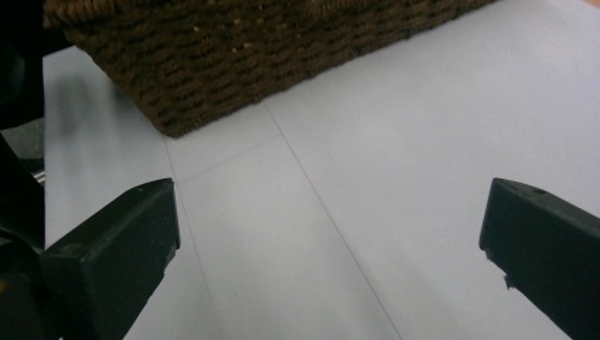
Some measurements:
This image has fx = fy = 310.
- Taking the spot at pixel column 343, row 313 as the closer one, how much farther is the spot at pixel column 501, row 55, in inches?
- 3.2 inches.
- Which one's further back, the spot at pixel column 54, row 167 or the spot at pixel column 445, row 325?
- The spot at pixel column 54, row 167.
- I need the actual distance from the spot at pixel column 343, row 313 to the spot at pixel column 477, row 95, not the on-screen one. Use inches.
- 7.6 inches.
